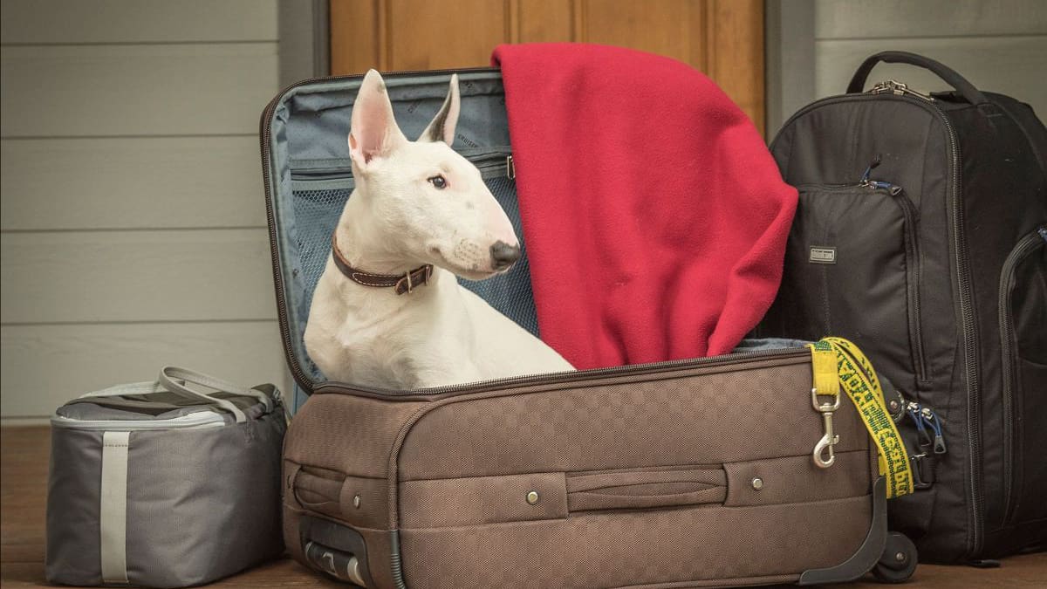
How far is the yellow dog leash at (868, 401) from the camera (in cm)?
248.7
